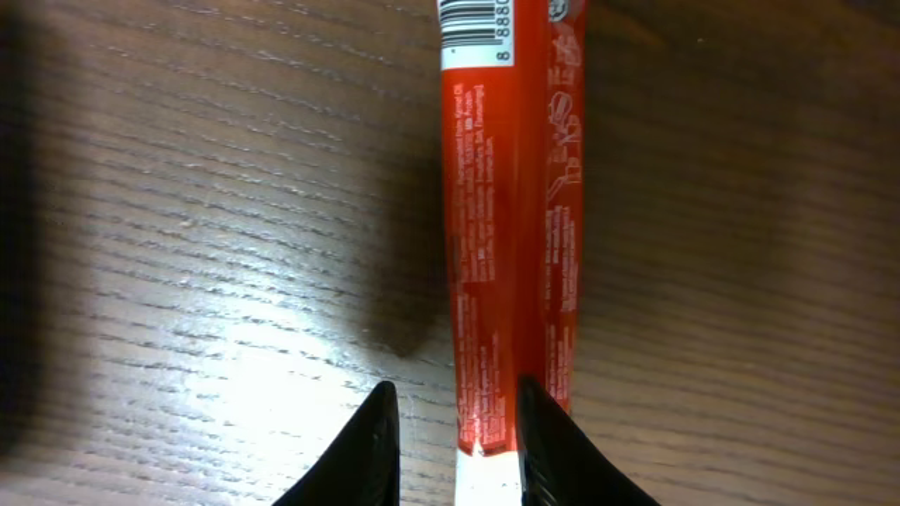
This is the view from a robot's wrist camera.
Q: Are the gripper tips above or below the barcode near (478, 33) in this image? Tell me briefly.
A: The gripper tips appear below the barcode near (478, 33) in the image.
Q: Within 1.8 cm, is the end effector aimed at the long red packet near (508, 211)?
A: no
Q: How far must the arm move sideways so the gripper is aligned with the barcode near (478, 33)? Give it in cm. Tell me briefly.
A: Just about 0.6 cm to the right.
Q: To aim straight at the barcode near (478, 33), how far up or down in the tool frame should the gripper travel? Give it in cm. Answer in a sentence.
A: You need 7.3 cm up.
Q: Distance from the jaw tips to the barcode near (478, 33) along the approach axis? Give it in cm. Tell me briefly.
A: About 1.9 cm.
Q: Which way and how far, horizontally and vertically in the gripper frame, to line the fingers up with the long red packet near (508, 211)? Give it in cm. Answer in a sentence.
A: It's 1.2 cm to the right and 4.2 cm up in the gripper's frame.
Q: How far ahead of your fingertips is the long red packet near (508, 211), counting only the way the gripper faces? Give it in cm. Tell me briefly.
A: Approximately 1.0 cm.
